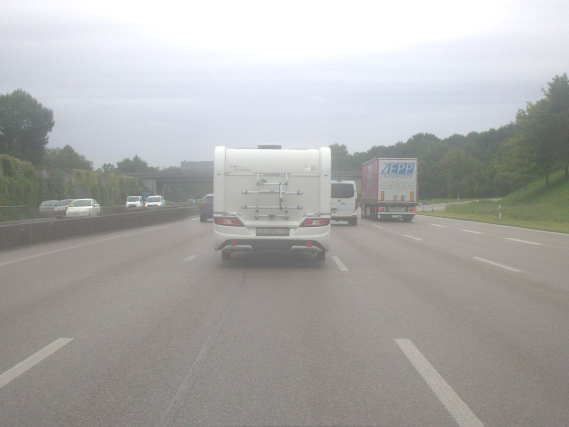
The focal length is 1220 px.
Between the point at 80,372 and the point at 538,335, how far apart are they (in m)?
5.31

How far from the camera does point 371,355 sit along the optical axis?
1160 cm

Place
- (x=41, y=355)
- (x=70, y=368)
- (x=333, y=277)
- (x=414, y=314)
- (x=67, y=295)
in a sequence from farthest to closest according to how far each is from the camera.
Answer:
1. (x=333, y=277)
2. (x=67, y=295)
3. (x=414, y=314)
4. (x=41, y=355)
5. (x=70, y=368)

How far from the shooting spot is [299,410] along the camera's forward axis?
863 cm

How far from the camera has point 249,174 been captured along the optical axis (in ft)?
78.9

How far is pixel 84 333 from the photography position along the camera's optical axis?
13.2 metres

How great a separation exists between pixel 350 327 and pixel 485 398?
4.87 meters

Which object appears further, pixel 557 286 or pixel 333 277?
pixel 333 277

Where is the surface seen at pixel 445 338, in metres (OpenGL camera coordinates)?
(1.68, -1.29, -12.67)

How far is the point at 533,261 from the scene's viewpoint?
28060mm

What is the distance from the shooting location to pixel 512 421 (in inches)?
324

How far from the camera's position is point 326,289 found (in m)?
19.5

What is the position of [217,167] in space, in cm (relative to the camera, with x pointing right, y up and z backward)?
(-131, 90, -2383)

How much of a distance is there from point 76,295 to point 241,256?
642 cm

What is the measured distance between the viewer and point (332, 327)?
1413 centimetres

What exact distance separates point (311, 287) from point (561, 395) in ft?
34.9

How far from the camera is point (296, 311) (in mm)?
15821

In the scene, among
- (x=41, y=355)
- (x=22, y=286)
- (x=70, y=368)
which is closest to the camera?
(x=70, y=368)

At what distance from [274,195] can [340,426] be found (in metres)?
16.1

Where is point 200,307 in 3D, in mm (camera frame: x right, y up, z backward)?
(-1120, -1244, -16158)

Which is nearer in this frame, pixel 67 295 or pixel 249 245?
pixel 67 295

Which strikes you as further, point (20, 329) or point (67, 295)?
point (67, 295)

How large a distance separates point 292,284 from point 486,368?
33.1 ft
